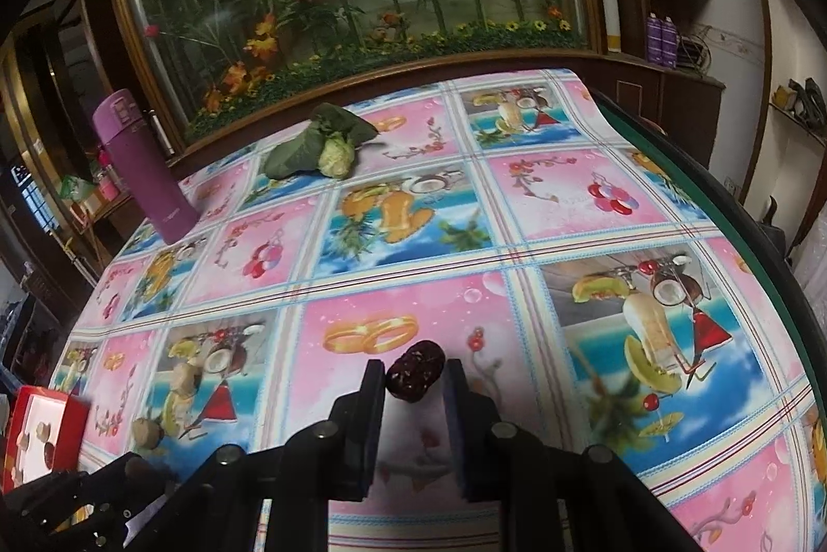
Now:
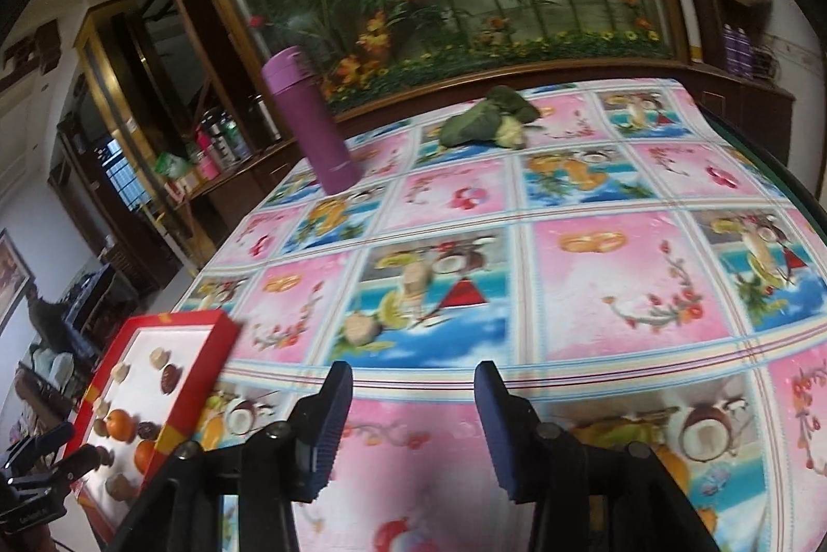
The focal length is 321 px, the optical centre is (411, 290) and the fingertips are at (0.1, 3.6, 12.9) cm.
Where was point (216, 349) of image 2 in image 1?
[70, 431]
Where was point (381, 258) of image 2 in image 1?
[173, 343]
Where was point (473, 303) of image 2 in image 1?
[225, 417]
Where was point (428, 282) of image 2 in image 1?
[195, 384]
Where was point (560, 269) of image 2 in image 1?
[315, 380]
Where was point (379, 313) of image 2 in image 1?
[163, 414]
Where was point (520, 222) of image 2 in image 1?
[294, 302]
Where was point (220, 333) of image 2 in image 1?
[70, 416]
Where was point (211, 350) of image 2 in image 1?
[66, 432]
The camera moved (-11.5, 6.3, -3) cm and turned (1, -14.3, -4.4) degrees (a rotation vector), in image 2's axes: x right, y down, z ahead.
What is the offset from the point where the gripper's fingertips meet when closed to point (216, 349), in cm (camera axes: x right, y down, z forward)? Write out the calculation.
Same point in image 1: (70, 431)
Lens distortion: too large to triangulate
Depth ≈ 24.9 cm
Right of the camera ≈ -17.7 cm
Down from the camera ≈ 5.3 cm
Offset = (right, down, depth) - fingertips = (-17.7, 5.3, 24.9) - (0.1, 3.6, 12.9) = (-17.8, 1.7, 12.0) cm
Between the fingers? no
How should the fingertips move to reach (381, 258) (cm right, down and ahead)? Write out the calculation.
Same point in image 1: (173, 343)
Lens distortion: too large to triangulate
Depth ≈ 27.9 cm
Right of the camera = (x - centre x) × depth / focal length = (381 - 411) × 27.9 / 321 = -2.6 cm
Down from the camera = (y - centre y) × depth / focal length = (258 - 290) × 27.9 / 321 = -2.8 cm
Offset = (right, down, depth) - fingertips = (-2.6, -2.8, 27.9) - (0.1, 3.6, 12.9) = (-2.7, -6.4, 15.0) cm
Between the fingers? no
